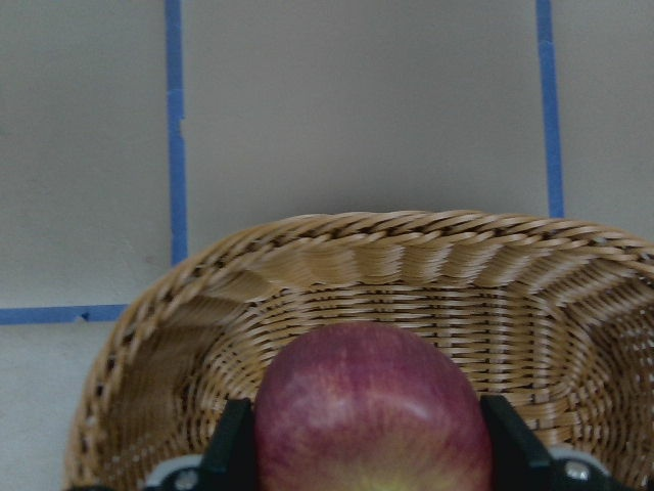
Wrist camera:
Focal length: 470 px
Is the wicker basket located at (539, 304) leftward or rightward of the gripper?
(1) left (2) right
(2)
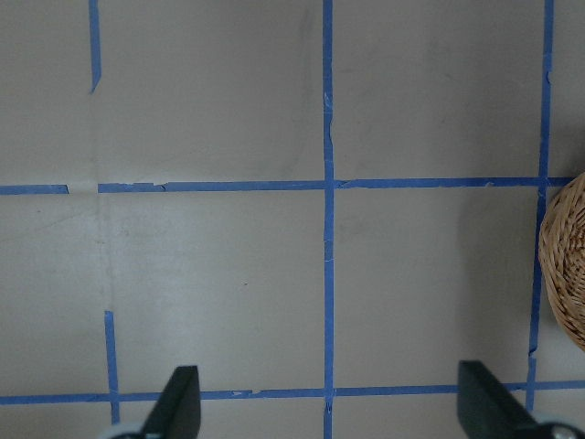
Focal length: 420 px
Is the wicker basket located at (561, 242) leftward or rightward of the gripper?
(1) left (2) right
(2)
